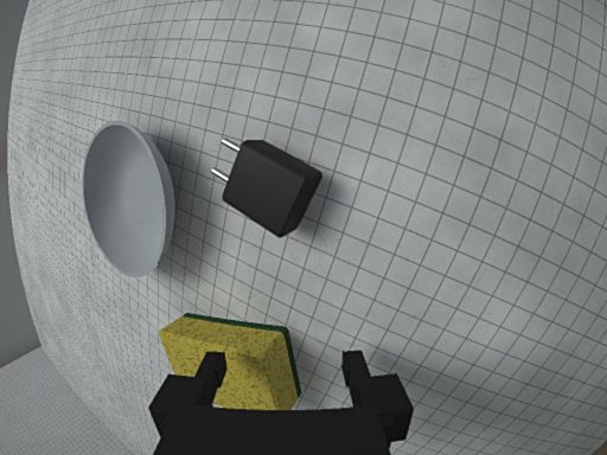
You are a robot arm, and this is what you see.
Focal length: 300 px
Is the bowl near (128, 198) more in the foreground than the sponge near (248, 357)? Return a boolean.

False

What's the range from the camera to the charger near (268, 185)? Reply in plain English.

In this image, the depth of the charger near (268, 185) is roughly 14.6 cm.

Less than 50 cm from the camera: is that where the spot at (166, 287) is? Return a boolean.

True

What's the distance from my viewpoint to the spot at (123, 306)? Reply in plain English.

From the lens, the spot at (123, 306) is about 27.7 cm away.

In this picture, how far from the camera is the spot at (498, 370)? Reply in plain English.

Measured from the camera, the spot at (498, 370) is 14.2 cm away.

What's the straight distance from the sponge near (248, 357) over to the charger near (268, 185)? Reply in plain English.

As the crow flies, the sponge near (248, 357) to the charger near (268, 185) is 10.1 cm.

